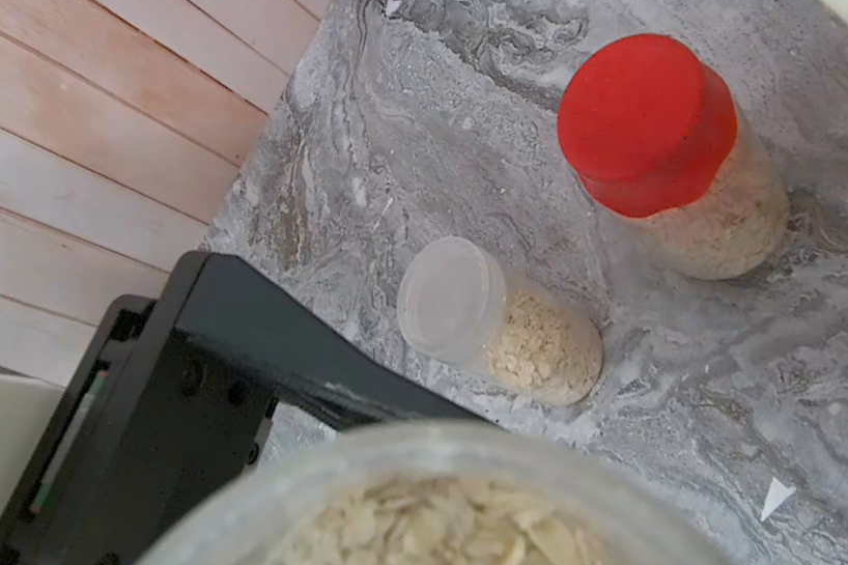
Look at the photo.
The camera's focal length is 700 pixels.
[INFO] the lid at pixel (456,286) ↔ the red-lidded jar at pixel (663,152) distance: 11.2 cm.
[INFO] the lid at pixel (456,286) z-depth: 32.6 cm.
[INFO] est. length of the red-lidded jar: 13.0 cm.
